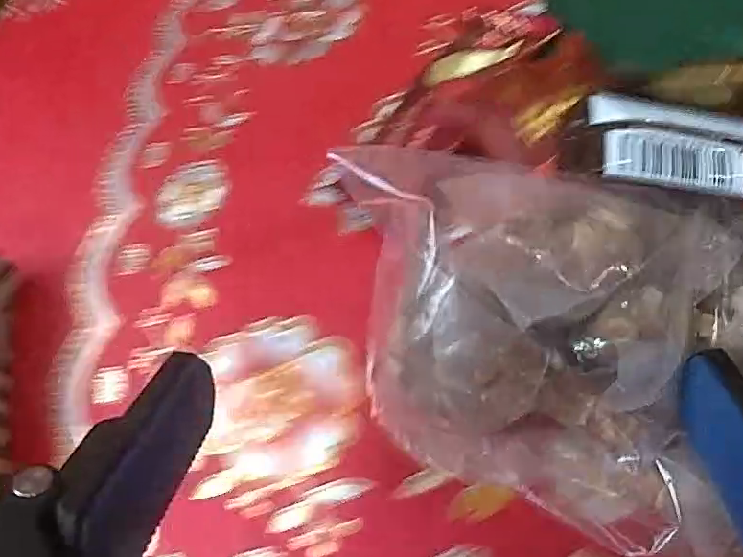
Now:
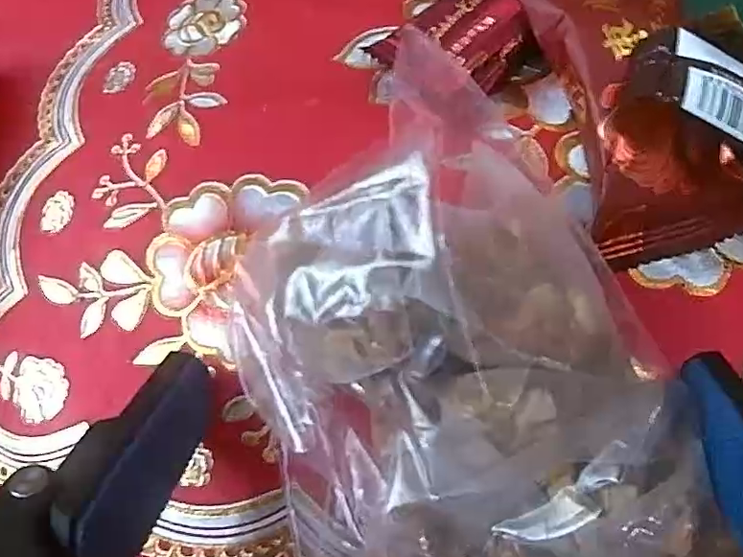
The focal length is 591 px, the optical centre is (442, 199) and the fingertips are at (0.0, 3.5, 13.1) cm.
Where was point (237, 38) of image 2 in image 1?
[224, 202]
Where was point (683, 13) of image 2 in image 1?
[599, 70]
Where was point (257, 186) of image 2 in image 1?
[269, 329]
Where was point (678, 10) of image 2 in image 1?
[594, 68]
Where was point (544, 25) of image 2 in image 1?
[469, 126]
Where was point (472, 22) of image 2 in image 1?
[410, 138]
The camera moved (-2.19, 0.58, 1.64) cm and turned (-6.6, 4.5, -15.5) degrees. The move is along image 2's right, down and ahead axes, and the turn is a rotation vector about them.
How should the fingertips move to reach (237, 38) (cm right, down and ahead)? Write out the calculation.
In image 1: (224, 202)
Lens distortion: significant, but it mostly cancels in the depth
Corrected for the turn = (224, 202) rotated by (6.6, -4.5, 15.5) degrees = (184, 66)
Shift in x = 184 - 237 = -53 px
Pixels from centre = 184 - 442 = -258 px
Depth = (focal length * move right - pixels from centre * move ahead) / shift = (591 * (-2.19) - (-258) * 1.64) / (-53) = (-1294.29 - (-423.12)) / (-53) = -871.17 / (-53) = 16.4 cm
Right of the camera ≈ -6.1 cm
Down from the camera ≈ -4.8 cm
Offset = (right, down, depth) - fingertips = (-6.1, -4.8, 16.4) - (0.0, 3.5, 13.1) = (-6.1, -8.3, 3.3) cm
Is that point where the fingertips would close? no
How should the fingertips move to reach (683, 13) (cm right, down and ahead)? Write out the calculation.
In image 1: (599, 70)
Lens distortion: too large to triangulate
Estimated depth ≈ 14.6 cm
Right of the camera ≈ 6.6 cm
Down from the camera ≈ -5.1 cm
Offset = (right, down, depth) - fingertips = (6.6, -5.1, 14.6) - (0.0, 3.5, 13.1) = (6.6, -8.6, 1.5) cm
Is that point where the fingertips would close? no
